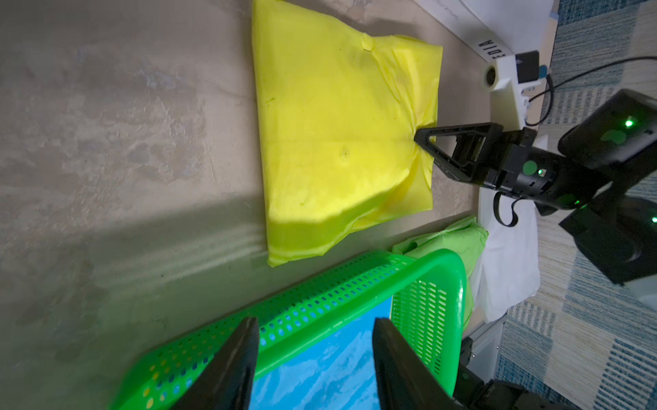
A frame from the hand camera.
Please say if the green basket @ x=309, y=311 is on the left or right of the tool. left
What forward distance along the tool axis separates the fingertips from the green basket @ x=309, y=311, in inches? 2.7
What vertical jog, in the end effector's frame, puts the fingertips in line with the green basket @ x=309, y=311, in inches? 2.9 down
